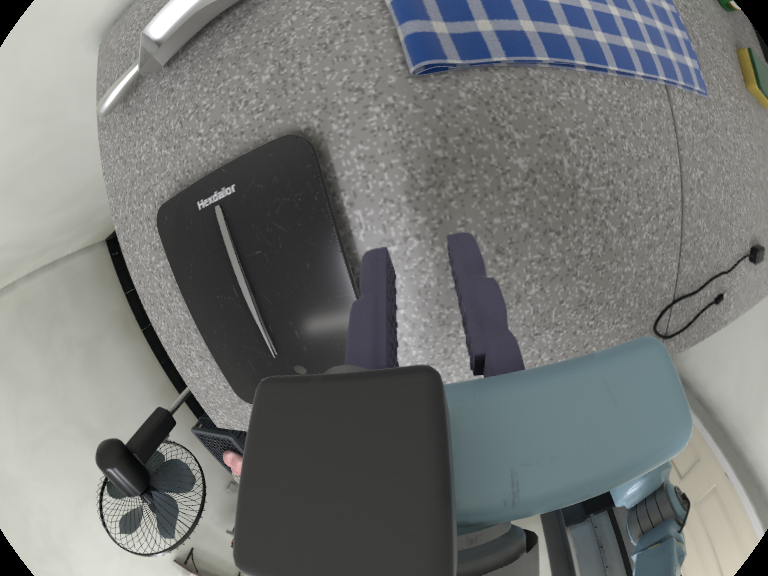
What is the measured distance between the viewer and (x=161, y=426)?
0.514 meters

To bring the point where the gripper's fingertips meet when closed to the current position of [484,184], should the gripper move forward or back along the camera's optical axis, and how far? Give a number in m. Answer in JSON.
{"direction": "forward", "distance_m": 0.047}

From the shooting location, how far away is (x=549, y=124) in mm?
141

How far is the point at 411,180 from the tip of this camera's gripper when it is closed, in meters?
0.079

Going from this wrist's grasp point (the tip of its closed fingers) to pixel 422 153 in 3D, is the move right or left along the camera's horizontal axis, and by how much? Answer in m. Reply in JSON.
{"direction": "right", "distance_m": 0.021}

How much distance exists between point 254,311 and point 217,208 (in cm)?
8.4

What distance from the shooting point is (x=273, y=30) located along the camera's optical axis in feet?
0.425

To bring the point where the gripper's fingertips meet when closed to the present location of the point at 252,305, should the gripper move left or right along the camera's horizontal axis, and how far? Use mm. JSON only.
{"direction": "left", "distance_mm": 105}

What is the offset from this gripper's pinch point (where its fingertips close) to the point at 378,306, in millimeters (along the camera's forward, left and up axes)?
(-26, 6, -19)

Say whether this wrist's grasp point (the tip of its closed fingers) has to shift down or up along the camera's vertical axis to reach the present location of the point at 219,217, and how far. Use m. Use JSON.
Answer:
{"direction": "up", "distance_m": 0.040}

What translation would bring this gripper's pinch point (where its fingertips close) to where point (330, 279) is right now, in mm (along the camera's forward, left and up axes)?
(66, 40, -7)

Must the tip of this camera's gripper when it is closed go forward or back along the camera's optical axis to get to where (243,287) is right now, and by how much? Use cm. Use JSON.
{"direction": "forward", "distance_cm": 7.2}

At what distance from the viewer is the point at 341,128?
16.0 centimetres

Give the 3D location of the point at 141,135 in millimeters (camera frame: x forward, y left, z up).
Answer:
(166, 244, 153)

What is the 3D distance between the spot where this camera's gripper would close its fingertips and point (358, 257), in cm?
8.0

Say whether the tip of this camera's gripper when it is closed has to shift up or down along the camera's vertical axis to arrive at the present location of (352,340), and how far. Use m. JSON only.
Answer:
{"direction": "down", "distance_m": 0.029}

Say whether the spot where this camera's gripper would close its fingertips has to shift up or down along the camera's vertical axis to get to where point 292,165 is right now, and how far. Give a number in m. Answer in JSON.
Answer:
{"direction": "up", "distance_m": 0.066}

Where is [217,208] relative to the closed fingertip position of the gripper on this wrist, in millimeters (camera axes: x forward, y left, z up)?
(51, 126, 46)
